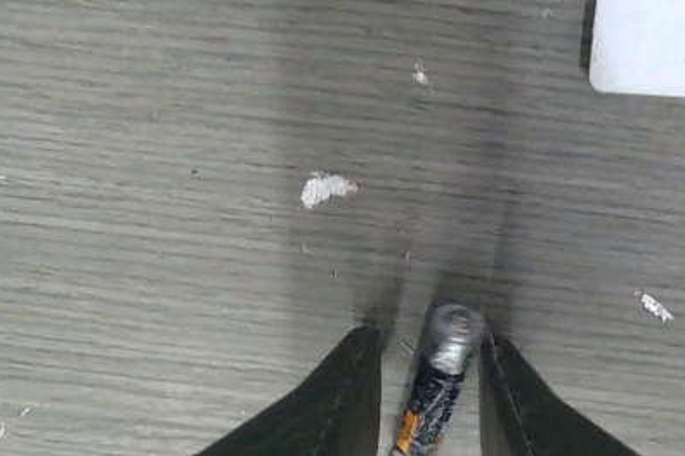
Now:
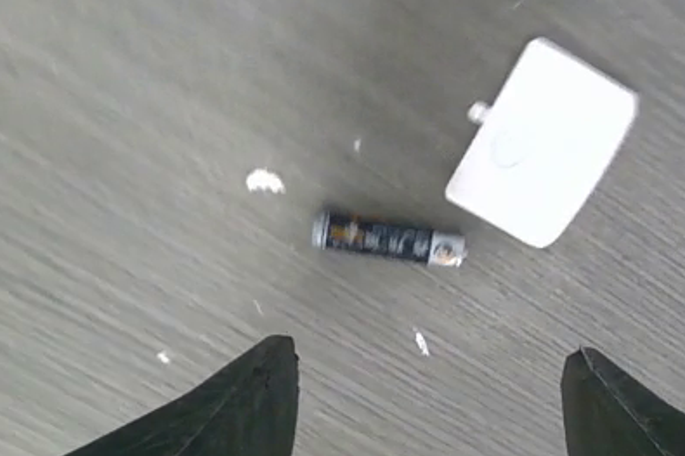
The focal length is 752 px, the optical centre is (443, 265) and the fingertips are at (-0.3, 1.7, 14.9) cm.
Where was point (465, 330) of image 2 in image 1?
out of view
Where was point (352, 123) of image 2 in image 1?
[397, 46]
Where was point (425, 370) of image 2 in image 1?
[677, 339]
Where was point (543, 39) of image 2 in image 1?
out of view
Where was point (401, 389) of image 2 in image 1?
[652, 374]
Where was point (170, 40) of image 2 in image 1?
[97, 64]
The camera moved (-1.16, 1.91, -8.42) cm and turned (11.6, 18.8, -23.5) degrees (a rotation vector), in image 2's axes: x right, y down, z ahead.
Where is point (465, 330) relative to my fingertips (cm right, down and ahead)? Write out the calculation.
Match in image 1: out of view, so can't triangulate
Depth ≈ 22.5 cm
Right of the camera = (x - centre x) × depth / focal length = (465 - 443) × 22.5 / 752 = 0.7 cm
Down from the camera = (y - centre y) × depth / focal length = (330 - 265) × 22.5 / 752 = 1.9 cm
Offset = (right, down, depth) - fingertips = (0.7, 1.9, 22.5) - (-0.3, 1.7, 14.9) = (1.0, 0.2, 7.6) cm
Is that point where the fingertips would close? no
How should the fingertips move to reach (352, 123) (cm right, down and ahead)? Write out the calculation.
Match in image 1: (397, 46)
Lens distortion: small
Corrected for the turn = (397, 46) rotated by (-11.6, -18.8, 23.5) degrees = (214, 142)
Shift in x = 214 - 352 = -138 px
Pixels from centre = 214 - 443 = -229 px
Depth = (focal length × move right - pixels from centre × move ahead) / shift = (752 × (-1.16) - (-229) × (-8.42)) / (-138) = (-872.32 - 1928.18) / (-138) = -2800.5 / (-138) = 20.3 cm
Right of the camera = (x - centre x) × depth / focal length = (352 - 443) × 20.3 / 752 = -2.5 cm
Down from the camera = (y - centre y) × depth / focal length = (123 - 265) × 20.3 / 752 = -3.8 cm
Offset = (right, down, depth) - fingertips = (-2.5, -3.8, 20.3) - (-0.3, 1.7, 14.9) = (-2.2, -5.5, 5.4) cm
Is that point where the fingertips would close? no
